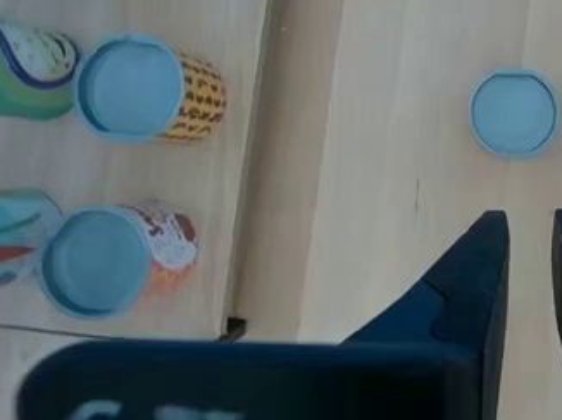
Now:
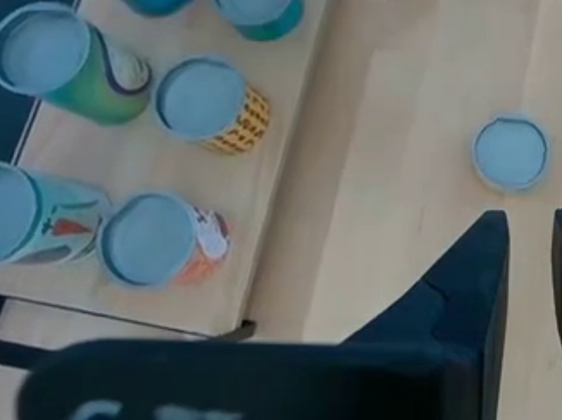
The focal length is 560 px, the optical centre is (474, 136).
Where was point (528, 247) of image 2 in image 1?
[540, 216]
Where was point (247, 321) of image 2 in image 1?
[237, 320]
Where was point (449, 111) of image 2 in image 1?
[438, 65]
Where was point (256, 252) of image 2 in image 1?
[230, 252]
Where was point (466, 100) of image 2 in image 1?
[457, 51]
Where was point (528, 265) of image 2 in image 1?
[541, 237]
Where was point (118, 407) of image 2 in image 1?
on the gripper
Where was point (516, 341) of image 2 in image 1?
[532, 320]
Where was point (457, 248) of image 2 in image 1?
on the gripper
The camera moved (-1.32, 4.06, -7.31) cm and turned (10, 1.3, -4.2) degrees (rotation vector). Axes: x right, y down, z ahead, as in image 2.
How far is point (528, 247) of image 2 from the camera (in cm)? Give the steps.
Match in image 1: (540, 216)
Lens distortion: small
Corrected for the turn = (540, 216) rotated by (-10, -1.3, 4.2) degrees = (520, 323)
Shift in y = 323 − 247 = 76 px
Pixels from centre = 323 − 136 = 187 px
Depth = (focal length × move down − pixels from centre × move ahead) ÷ shift = (560 × 4.06 − 187 × (-7.31)) ÷ 76 = (2273.6 − (-1366.97)) ÷ 76 = 3640.57 ÷ 76 = 47.9 cm
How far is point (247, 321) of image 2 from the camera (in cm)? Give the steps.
Match in image 1: (237, 320)
Lens distortion: small
Corrected for the turn = (237, 320) rotated by (-10, -1.3, 4.2) degrees = (185, 418)
Shift in y = 418 − 321 = 97 px
Pixels from centre = 418 − 136 = 282 px
Depth = (focal length × move down − pixels from centre × move ahead) ÷ shift = (560 × 4.06 − 282 × (-7.31)) ÷ 97 = (2273.6 − (-2061.42)) ÷ 97 = 4335.02 ÷ 97 = 44.7 cm
